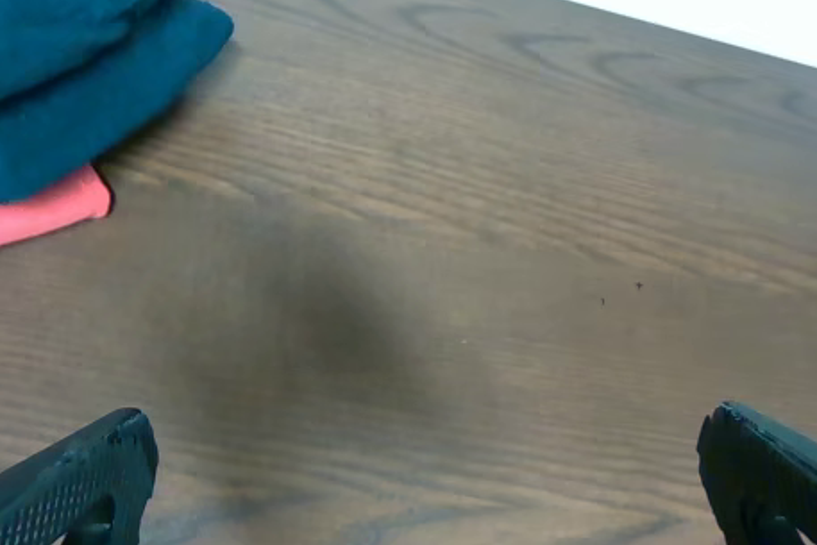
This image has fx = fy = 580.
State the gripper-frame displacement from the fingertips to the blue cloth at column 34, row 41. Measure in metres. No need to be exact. 0.20m to the left, 0.03m up, 0.24m forward
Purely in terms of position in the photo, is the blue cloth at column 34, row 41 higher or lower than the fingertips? higher
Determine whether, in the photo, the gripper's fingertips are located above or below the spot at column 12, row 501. above
